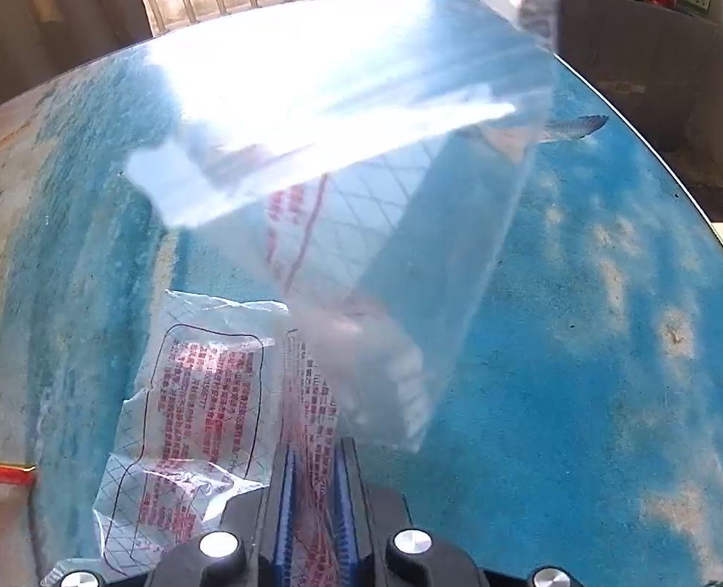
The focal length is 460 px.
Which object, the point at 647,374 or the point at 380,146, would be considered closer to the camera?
the point at 647,374

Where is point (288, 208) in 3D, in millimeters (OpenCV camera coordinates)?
(-31, -37, 192)

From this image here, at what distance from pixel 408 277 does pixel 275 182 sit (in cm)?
8.1

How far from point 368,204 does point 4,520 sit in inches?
7.65

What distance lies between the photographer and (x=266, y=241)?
18.2cm

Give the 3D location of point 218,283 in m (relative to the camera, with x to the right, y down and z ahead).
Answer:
(-0.055, -0.005, 0.171)

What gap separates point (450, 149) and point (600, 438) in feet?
0.482

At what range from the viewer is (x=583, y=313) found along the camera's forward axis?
15.3cm

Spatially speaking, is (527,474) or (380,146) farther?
(380,146)

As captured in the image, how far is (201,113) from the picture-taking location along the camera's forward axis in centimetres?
25.4

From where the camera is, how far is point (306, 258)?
174mm

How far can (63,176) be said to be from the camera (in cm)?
23.5

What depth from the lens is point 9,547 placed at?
0.350 ft

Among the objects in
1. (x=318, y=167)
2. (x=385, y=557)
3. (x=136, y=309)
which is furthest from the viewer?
(x=318, y=167)

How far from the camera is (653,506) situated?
0.110 metres

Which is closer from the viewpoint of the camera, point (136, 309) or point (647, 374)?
point (647, 374)

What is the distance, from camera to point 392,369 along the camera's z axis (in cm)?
14.4

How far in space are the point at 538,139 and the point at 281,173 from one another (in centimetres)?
13.2

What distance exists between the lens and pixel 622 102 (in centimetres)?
86.1

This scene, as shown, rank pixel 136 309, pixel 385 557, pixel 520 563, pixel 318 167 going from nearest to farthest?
1. pixel 385 557
2. pixel 520 563
3. pixel 136 309
4. pixel 318 167

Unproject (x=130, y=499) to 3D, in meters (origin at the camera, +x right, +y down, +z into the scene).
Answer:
(-0.071, 0.063, 0.116)

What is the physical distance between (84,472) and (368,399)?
0.101 metres

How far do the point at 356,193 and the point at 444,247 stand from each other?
0.048m
